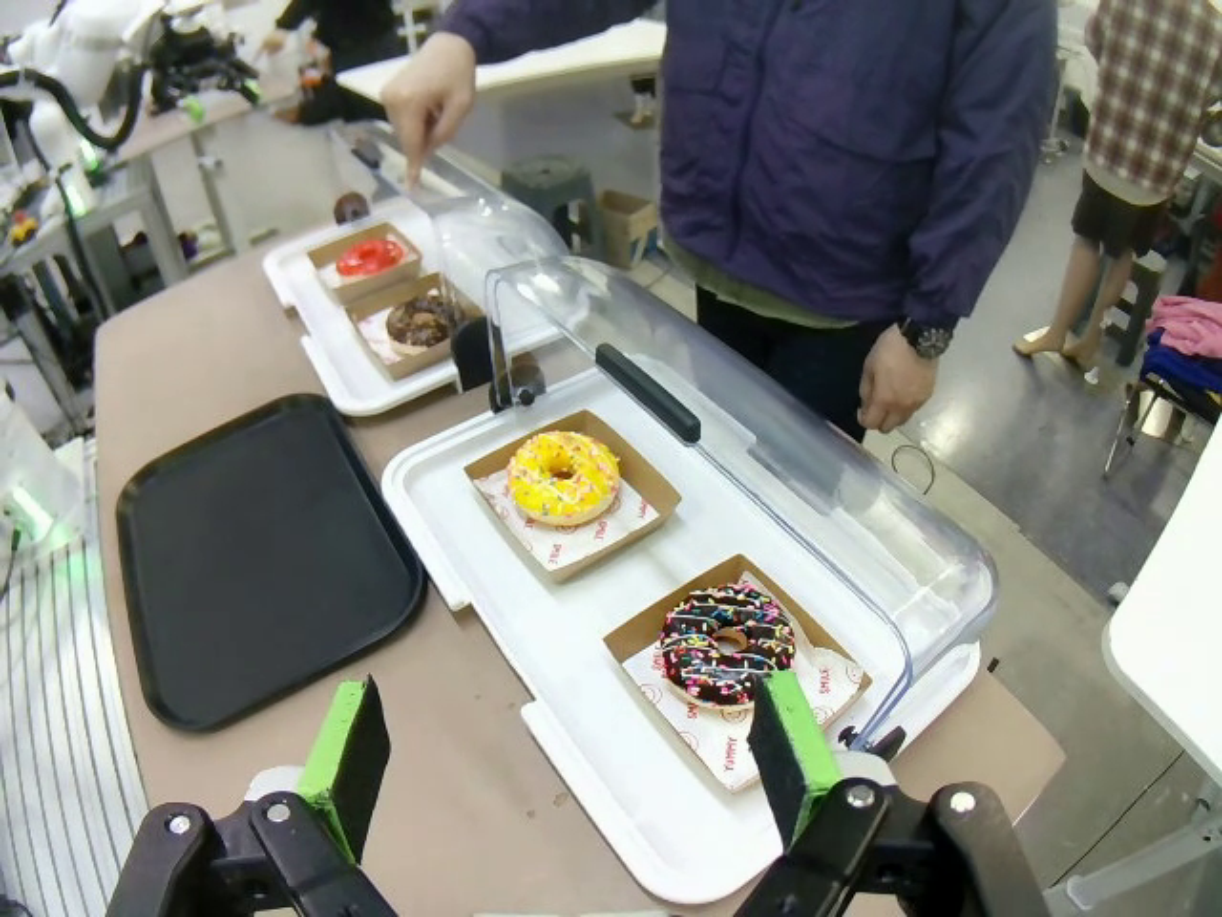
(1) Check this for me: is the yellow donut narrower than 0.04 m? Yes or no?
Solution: no
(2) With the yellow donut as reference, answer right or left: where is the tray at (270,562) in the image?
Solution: left
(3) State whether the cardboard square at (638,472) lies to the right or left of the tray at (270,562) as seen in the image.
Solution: right
